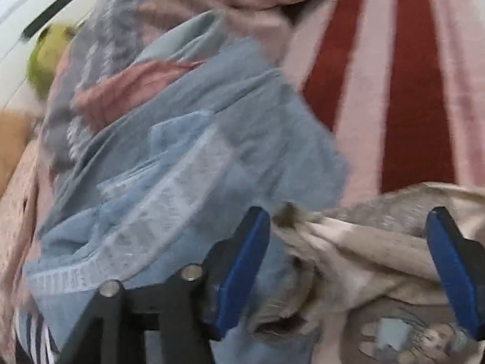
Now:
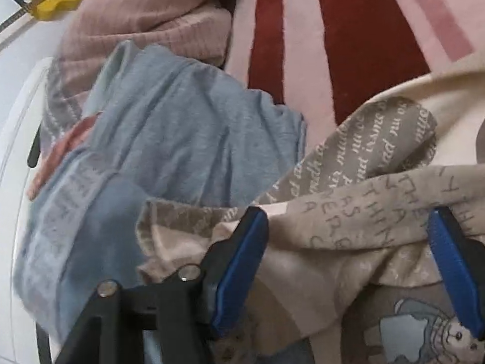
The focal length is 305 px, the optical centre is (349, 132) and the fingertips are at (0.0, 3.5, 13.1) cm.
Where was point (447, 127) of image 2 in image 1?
[461, 220]
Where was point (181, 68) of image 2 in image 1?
[272, 76]
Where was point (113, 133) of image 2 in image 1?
[197, 98]
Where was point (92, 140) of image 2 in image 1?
[173, 92]
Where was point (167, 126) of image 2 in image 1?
[246, 119]
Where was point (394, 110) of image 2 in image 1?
[435, 196]
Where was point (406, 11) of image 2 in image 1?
[455, 131]
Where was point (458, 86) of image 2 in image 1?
[477, 202]
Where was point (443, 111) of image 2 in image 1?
[461, 210]
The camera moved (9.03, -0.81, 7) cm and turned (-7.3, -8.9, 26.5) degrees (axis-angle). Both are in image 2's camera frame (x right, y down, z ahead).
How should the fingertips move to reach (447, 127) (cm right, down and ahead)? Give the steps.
In image 1: (461, 220)
Lens distortion: too large to triangulate
Depth ≈ 14.6 cm
Right of the camera ≈ 4.9 cm
Down from the camera ≈ -0.2 cm
Offset = (right, down, depth) - fingertips = (4.9, -0.2, 14.6) - (0.0, 3.5, 13.1) = (4.9, -3.7, 1.5) cm
Between the fingers? no
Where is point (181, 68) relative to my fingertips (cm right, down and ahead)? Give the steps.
In image 1: (272, 76)
Lens distortion: too large to triangulate
Depth ≈ 24.2 cm
Right of the camera ≈ -15.2 cm
Down from the camera ≈ -5.8 cm
Offset = (right, down, depth) - fingertips = (-15.2, -5.8, 24.2) - (0.0, 3.5, 13.1) = (-15.2, -9.3, 11.1) cm
Between the fingers? no
